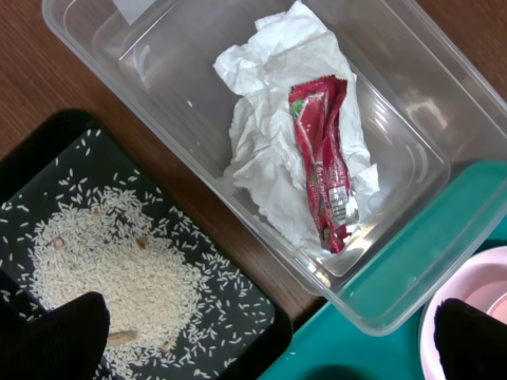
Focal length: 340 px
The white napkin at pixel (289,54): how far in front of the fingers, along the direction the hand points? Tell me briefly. Something like 24.2 centimeters.
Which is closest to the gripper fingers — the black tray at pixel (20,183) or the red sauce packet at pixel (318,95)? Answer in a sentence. The red sauce packet, it's closer.
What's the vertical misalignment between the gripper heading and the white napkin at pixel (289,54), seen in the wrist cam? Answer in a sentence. I'd say 4.9 centimeters up.
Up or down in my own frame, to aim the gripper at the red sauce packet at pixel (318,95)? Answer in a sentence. Move up.
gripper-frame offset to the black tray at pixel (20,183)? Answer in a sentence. You'd move 22.3 centimeters to the left, 5.4 centimeters down and 20.2 centimeters forward.
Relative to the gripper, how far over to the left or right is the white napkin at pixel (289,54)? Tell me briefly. Best guess: 1.4 centimeters to the right.
